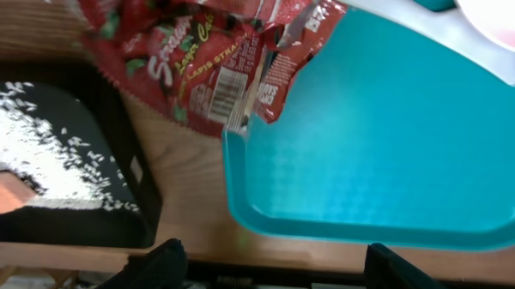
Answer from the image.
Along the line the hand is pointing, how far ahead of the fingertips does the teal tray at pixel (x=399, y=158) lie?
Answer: ~141 millimetres.
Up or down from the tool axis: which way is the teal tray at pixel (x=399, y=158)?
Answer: Down.
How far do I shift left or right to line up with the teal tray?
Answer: Right 106 millimetres.
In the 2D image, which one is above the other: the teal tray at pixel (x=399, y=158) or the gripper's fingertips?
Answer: The teal tray at pixel (x=399, y=158).
